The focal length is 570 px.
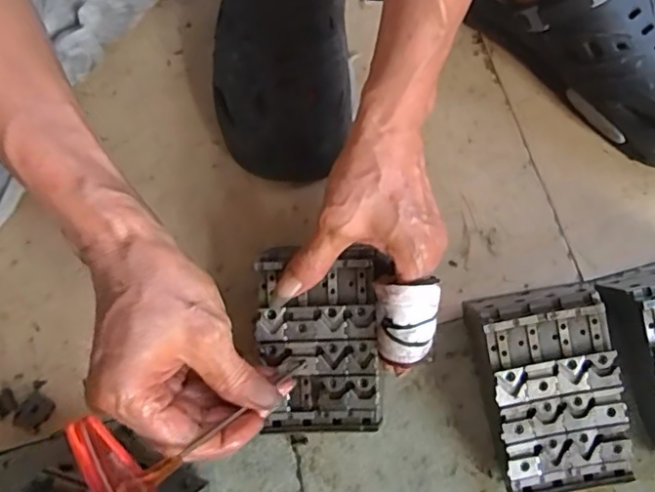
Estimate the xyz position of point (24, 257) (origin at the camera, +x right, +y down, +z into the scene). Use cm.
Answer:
(-23.7, 0.7, 51.1)

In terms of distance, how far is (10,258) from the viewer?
1.682 ft

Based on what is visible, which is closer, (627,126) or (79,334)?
(627,126)

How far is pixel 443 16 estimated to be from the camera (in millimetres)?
302

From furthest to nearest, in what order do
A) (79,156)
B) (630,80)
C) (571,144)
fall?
1. (571,144)
2. (630,80)
3. (79,156)

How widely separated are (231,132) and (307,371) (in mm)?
204

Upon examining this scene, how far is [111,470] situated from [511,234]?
0.304 metres

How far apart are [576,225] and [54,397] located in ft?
1.342

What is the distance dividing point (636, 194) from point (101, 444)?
40.0 centimetres

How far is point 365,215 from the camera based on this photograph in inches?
13.74

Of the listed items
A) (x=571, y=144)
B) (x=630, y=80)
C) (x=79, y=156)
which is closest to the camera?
(x=79, y=156)

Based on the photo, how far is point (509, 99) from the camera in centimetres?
48.2

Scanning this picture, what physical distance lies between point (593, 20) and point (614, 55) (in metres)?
0.031

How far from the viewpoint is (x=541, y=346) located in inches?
13.90

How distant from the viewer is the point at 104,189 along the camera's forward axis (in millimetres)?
332

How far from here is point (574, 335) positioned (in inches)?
13.79

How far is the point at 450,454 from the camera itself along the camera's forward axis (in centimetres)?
39.3

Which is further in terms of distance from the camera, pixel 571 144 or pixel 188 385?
pixel 571 144

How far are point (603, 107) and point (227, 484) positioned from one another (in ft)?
1.296

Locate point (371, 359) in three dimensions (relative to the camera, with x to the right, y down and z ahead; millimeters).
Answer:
(31, 74, 383)

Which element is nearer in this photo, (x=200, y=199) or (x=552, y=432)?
(x=552, y=432)

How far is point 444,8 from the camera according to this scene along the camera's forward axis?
300 mm

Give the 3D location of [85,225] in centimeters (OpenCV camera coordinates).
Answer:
(-12.5, -1.2, 33.0)
